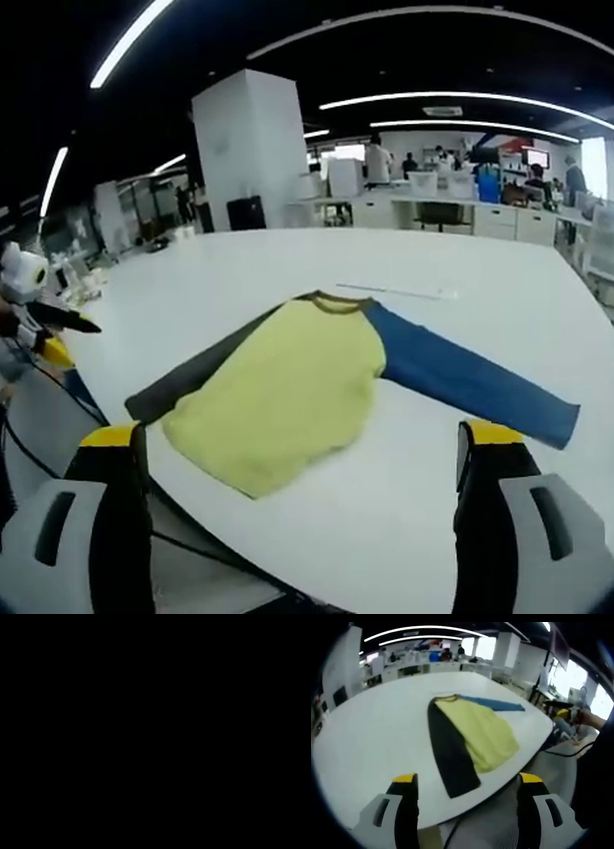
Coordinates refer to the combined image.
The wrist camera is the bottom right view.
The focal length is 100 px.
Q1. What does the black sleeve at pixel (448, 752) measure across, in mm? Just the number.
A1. 102

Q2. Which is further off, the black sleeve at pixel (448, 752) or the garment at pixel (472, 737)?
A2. garment

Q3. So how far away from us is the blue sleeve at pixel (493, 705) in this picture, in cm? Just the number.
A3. 54.8

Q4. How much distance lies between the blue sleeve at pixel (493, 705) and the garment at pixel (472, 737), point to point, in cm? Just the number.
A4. 31.4

